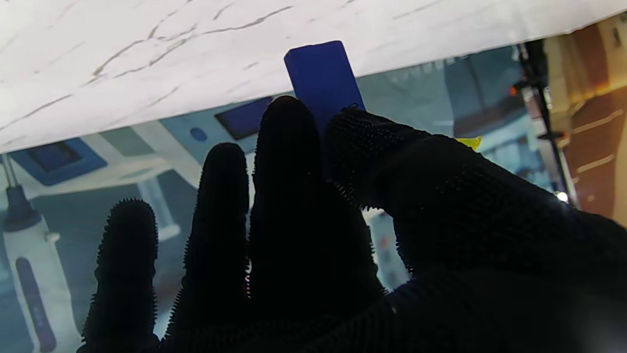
How do the spot at (139, 152) and the spot at (600, 202) compare, which is closer to the camera?
The spot at (139, 152) is closest.
Estimate depth: the spot at (503, 90). Answer in cm.
It's about 88.0 cm away.
Compute the depth of the spot at (578, 253) in camera coordinates. Answer in cm.
I'd estimate 5.3 cm.
The spot at (110, 174) — depth, in cm?
The depth is 47.5 cm.
Along the viewing direction, how far away is the spot at (29, 304), in cm?
Maybe 38.7 cm.
